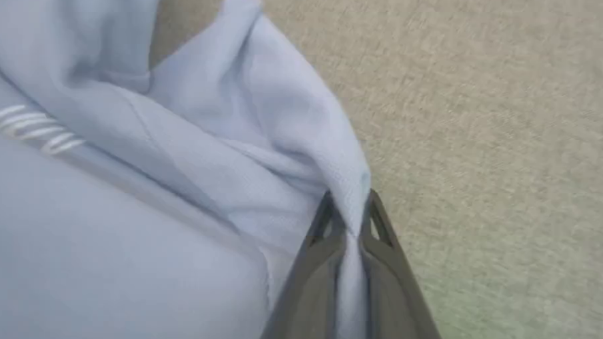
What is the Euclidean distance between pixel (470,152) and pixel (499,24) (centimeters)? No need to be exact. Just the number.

6

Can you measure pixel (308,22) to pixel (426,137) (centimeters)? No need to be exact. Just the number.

7

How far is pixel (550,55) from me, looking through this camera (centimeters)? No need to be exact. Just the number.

12

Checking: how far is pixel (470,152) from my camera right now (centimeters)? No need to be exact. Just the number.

11

